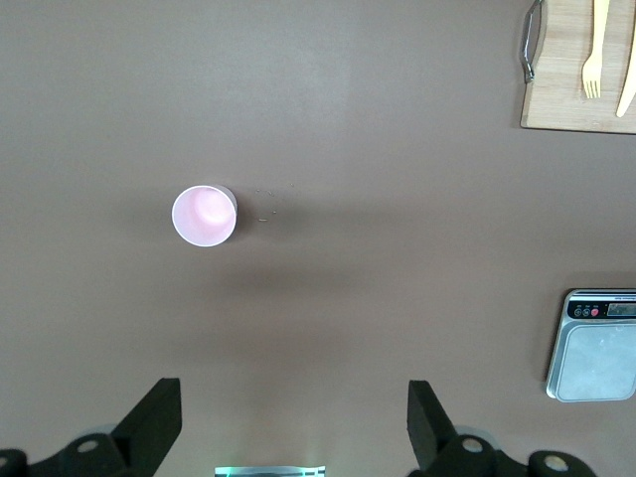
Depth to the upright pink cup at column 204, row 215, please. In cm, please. 54.1cm
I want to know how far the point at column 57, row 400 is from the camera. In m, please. 0.609m
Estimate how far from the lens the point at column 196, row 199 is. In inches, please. 20.7in
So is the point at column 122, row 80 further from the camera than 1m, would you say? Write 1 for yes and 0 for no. 0
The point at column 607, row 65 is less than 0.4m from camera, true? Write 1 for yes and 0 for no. 0
